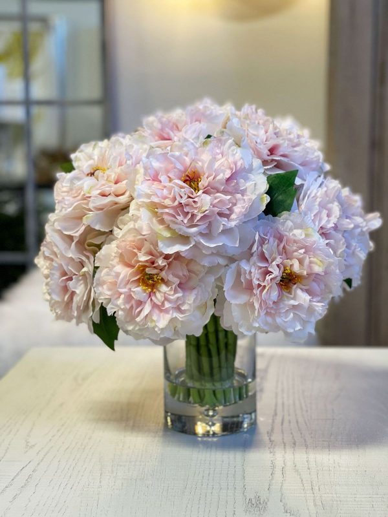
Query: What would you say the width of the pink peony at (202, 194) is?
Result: 131 mm.
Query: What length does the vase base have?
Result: 102 mm.
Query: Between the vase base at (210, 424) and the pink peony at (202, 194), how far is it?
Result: 292 mm.
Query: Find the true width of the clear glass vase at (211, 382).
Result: 106 mm.
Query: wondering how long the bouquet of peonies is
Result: 353 mm.
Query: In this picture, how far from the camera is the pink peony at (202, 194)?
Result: 1083 mm.
